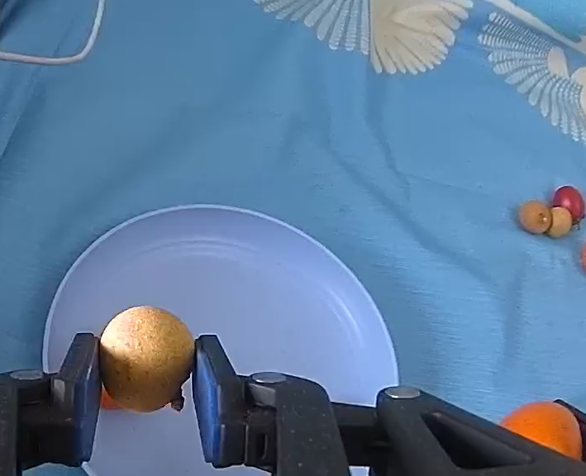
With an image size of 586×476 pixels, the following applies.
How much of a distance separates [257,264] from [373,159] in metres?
0.15

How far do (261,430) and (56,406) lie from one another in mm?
35

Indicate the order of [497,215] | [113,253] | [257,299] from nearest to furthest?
[113,253], [257,299], [497,215]

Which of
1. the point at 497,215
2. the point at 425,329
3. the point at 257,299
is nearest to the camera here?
the point at 257,299

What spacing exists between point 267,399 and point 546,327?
391mm

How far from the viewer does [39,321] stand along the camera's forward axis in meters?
0.30

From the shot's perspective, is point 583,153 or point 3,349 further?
point 583,153

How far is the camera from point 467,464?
86mm

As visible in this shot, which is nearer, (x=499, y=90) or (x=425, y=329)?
(x=425, y=329)

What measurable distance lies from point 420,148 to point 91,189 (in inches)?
10.57

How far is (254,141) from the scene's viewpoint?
43.1 cm

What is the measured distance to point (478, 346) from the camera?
1.319 ft

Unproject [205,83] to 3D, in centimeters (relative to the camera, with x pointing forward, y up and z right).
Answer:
(45.1, 11.7, -6.4)

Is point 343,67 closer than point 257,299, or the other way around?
point 257,299

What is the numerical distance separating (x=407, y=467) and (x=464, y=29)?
0.60 metres

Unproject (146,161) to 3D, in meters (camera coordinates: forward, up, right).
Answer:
(0.392, 0.050, -0.095)

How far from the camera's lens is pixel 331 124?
469mm

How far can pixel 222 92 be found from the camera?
45.1cm

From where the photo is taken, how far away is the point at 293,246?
14.67 inches

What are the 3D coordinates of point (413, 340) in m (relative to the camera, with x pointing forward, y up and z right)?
(0.389, -0.065, 0.079)

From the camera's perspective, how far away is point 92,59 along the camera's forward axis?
0.43 meters

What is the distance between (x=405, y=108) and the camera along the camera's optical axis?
517 millimetres

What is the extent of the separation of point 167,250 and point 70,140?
0.351 feet
